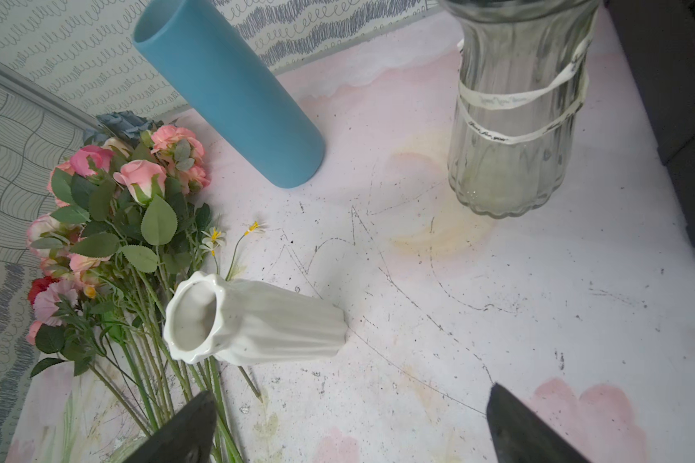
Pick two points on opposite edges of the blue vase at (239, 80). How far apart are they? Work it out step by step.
True size ≈ 8.0 cm
Edges: (202, 116), (260, 60)
Size in pixels = √((260 − 202)² + (116 − 60)²) = 81 px
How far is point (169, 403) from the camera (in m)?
0.384
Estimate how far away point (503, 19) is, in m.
0.120
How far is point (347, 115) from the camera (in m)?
0.410
